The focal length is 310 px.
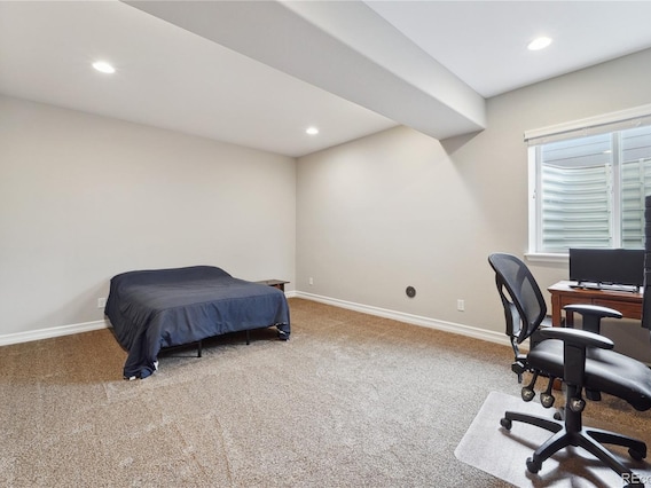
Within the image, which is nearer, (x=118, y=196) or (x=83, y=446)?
(x=83, y=446)

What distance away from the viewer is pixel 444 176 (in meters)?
3.61

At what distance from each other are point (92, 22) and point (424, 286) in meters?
3.85

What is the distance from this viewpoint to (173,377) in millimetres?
2510

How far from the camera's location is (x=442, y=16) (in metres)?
2.09

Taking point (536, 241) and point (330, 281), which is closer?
point (536, 241)

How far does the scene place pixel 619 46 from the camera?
2364 millimetres

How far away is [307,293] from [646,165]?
4.45 meters

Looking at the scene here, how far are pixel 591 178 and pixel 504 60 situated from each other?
1.29 m

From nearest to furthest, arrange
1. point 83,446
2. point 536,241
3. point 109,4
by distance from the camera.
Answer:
point 83,446
point 109,4
point 536,241

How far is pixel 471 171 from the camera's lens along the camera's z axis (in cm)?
338

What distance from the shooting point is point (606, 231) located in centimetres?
265

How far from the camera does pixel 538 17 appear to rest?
6.81 ft

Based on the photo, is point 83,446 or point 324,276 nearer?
point 83,446

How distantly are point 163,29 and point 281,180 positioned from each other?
3354mm

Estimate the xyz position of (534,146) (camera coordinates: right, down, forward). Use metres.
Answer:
(1.99, -0.93, 2.96)

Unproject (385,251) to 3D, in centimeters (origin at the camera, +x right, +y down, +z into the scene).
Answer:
(82, 10, 426)

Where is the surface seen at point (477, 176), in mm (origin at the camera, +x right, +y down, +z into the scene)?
(1621, -715, 3336)

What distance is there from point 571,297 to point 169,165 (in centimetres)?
466

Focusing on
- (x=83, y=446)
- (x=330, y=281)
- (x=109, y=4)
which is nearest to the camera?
(x=83, y=446)

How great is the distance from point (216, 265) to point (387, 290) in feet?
8.43

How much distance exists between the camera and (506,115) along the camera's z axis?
312 cm

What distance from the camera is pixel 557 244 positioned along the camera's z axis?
2921 millimetres
